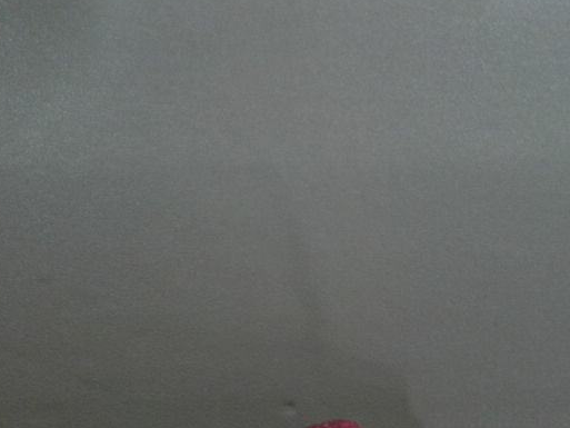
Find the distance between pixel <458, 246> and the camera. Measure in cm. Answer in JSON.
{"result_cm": 16.9}

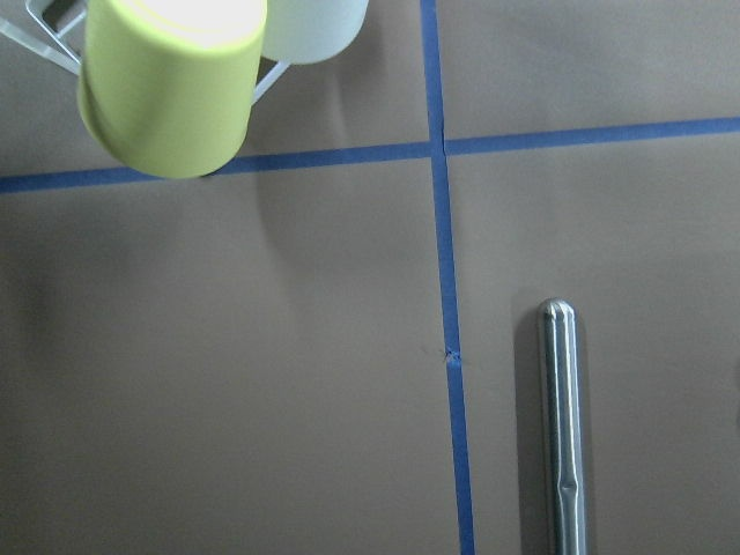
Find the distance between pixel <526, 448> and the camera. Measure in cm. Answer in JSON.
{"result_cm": 35.6}

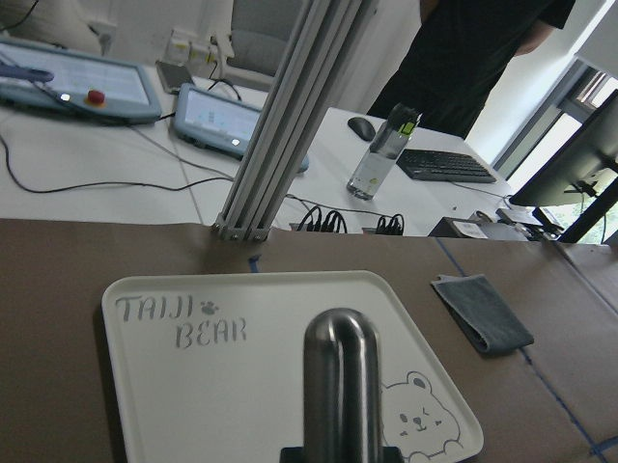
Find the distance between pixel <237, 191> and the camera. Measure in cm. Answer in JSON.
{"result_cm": 55.4}

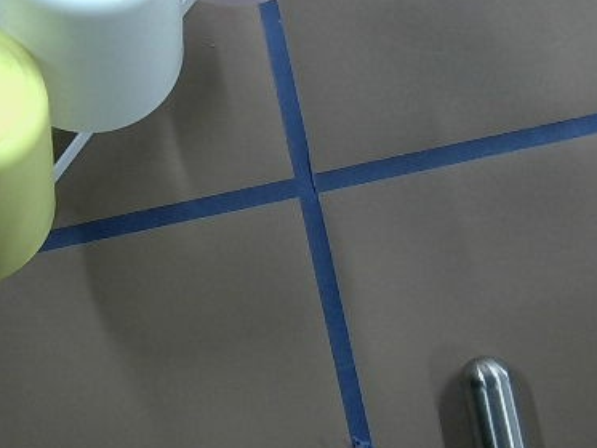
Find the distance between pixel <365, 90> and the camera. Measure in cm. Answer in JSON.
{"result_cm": 37.2}

